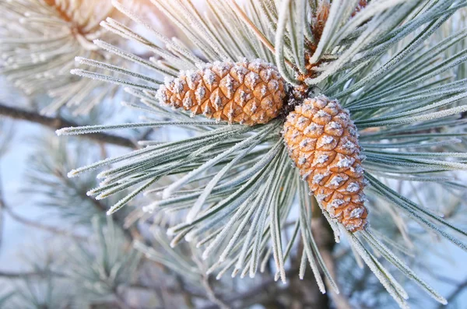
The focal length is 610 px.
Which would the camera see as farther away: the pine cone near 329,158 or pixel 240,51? Pixel 240,51
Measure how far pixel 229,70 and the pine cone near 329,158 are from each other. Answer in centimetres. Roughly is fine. 6 centimeters
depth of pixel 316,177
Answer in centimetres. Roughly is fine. 27 centimeters
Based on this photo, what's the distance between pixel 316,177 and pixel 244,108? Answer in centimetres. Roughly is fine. 5 centimeters
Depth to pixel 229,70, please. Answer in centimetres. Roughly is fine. 28 centimeters
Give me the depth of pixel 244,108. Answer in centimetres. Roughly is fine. 28 centimeters
